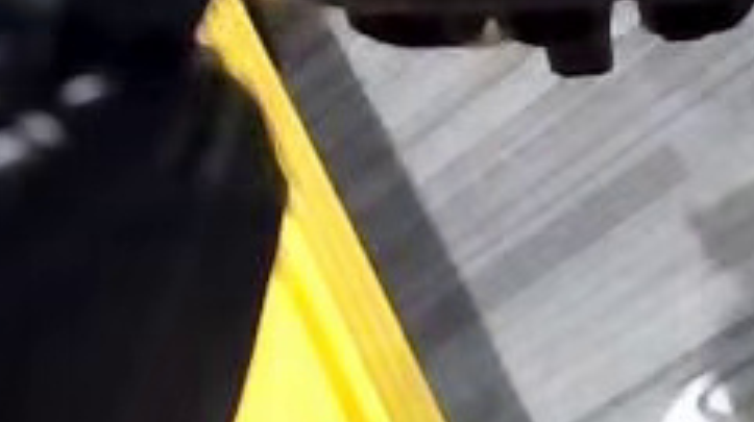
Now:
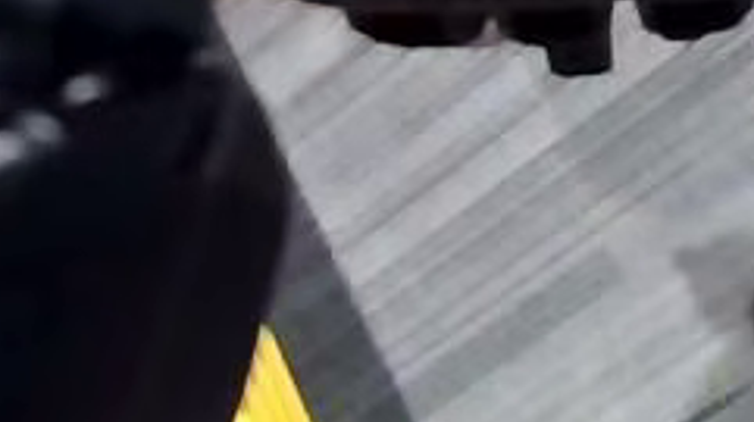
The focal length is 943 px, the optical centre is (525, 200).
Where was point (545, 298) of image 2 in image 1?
[611, 193]
